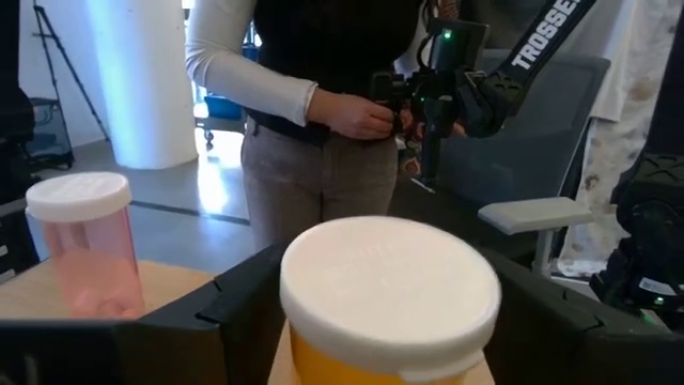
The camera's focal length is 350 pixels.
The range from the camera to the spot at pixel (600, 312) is 6.3 cm.
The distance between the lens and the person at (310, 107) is 49.2 cm.
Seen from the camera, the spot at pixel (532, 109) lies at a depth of 81.3 cm.
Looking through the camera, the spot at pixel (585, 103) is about 74.7 cm away.
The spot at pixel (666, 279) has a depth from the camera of 32.3 cm.
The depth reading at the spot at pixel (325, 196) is 63.5 cm.
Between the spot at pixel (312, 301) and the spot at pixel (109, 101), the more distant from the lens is the spot at pixel (109, 101).
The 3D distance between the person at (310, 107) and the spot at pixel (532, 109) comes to 59.4 cm.
